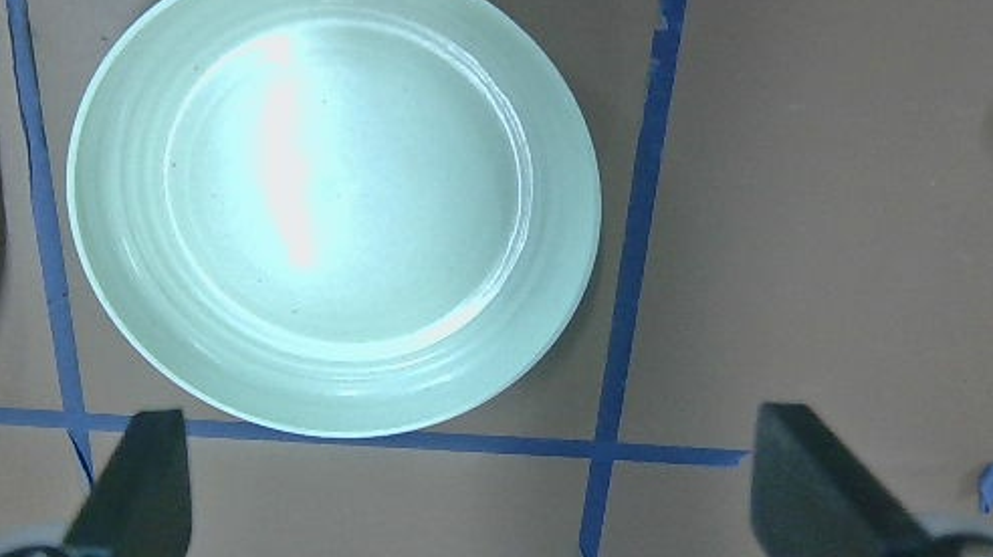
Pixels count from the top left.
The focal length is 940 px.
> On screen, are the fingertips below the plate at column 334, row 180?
Yes.
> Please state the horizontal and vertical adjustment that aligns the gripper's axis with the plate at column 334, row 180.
Left: 4.2 centimeters, up: 0.3 centimeters.
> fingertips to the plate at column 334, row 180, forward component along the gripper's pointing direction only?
Approx. 20.7 centimeters.
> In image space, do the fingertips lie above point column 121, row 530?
Yes.
